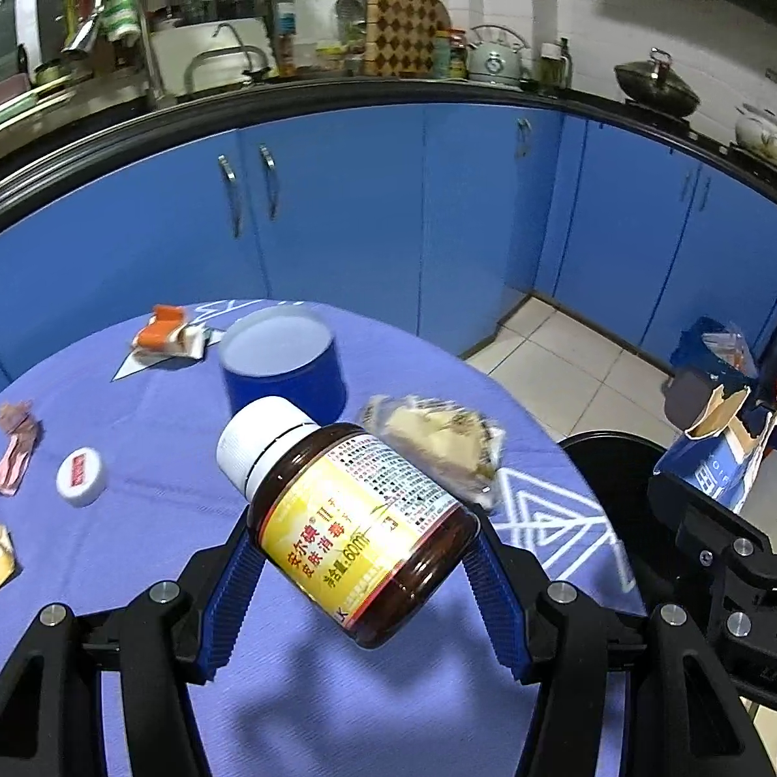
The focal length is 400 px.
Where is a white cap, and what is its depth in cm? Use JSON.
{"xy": [271, 425], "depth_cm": 10.3}
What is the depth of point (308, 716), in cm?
14.1
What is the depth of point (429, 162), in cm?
63.3
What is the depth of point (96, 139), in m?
0.291
